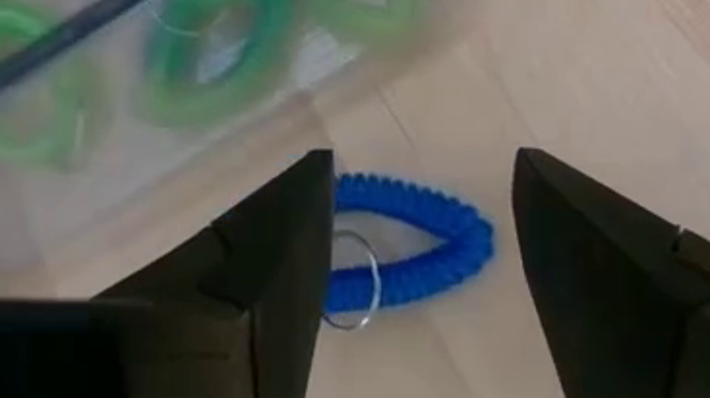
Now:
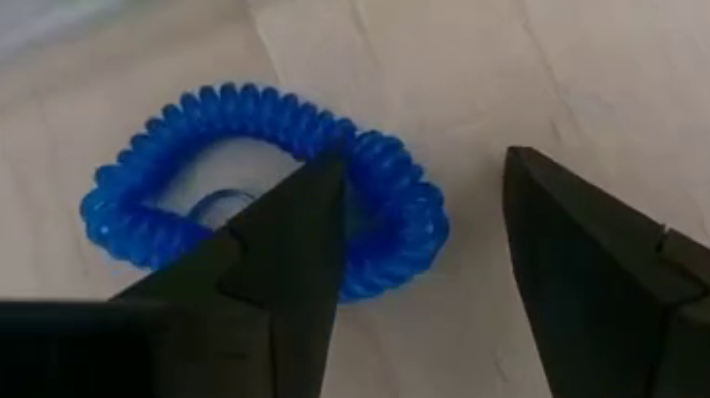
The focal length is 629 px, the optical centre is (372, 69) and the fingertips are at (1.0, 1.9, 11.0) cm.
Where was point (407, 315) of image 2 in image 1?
[466, 316]
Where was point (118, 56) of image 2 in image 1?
[237, 168]
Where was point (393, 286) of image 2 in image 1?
[446, 295]
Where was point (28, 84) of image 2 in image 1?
[178, 196]
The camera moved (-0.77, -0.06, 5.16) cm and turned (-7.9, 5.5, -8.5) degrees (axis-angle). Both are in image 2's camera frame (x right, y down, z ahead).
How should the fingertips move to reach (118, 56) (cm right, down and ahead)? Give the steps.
Match in image 1: (237, 168)
Lens distortion: small
Corrected for the turn = (237, 168) rotated by (7.9, -5.5, 8.5) degrees = (167, 56)
Disparity in x = 167 - 118 = 49 px
Pixels from centre = 167 - 372 = -205 px
Depth = (focal length * move right - pixels from centre * move ahead) / disparity = (629 * (-0.77) - (-205) * 5.16) / 49 = (-484.33 - (-1057.8)) / 49 = 573.47 / 49 = 11.7 cm
Right of the camera = (x - centre x) * depth / focal length = (118 - 372) * 11.7 / 629 = -4.7 cm
Down from the camera = (y - centre y) * depth / focal length = (56 - 69) * 11.7 / 629 = -0.2 cm
Offset = (right, down, depth) - fingertips = (-4.7, -0.2, 11.7) - (1.0, 1.9, 11.0) = (-5.7, -2.1, 0.7) cm
Between the fingers? no
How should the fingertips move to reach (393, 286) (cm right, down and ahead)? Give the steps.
Match in image 1: (446, 295)
Lens distortion: small
Corrected for the turn = (446, 295) rotated by (7.9, -5.5, 8.5) degrees = (357, 204)
Disparity in y = 204 - 286 = -82 px
Pixels from centre = 204 - 69 = 135 px
Depth = (focal length * move down - pixels from centre * move ahead) / disparity = (629 * (-0.06) - 135 * 5.16) / (-82) = (-37.74 - 696.6) / (-82) = -734.34 / (-82) = 9.0 cm
Right of the camera = (x - centre x) * depth / focal length = (393 - 372) * 9.0 / 629 = 0.3 cm
Down from the camera = (y - centre y) * depth / focal length = (286 - 69) * 9.0 / 629 = 3.1 cm
Offset = (right, down, depth) - fingertips = (0.3, 3.1, 9.0) - (1.0, 1.9, 11.0) = (-0.7, 1.2, -2.0) cm
Between the fingers? yes
